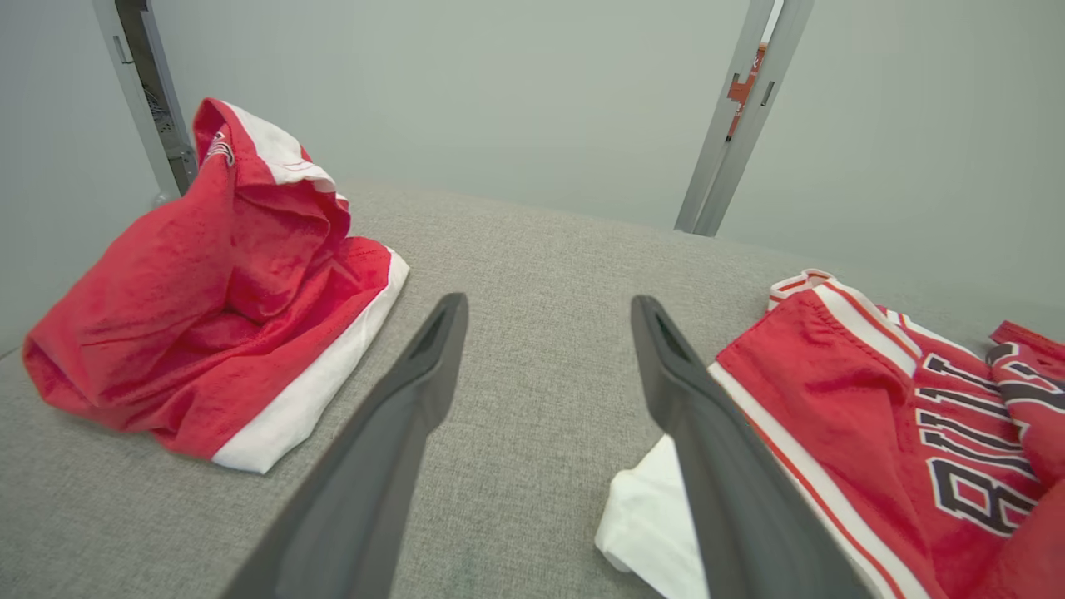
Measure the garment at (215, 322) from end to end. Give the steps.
True size ≈ 14.9 cm
Endpoints: (134, 430), (326, 175)
Size in the image = √((326 - 134)² + (430 - 175)²) = 319 px
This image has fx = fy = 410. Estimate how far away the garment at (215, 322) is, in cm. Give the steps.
Depth = focal length · true size / size in the image = 410 · 14.9 / 319 = 19.2 cm
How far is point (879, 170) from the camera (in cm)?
62.4
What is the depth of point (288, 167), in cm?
20.6
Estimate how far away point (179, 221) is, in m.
0.162
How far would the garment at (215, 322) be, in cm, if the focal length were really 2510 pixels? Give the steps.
Depth = focal length · true size / size in the image = 2510 · 14.9 / 319 = 117.2 cm
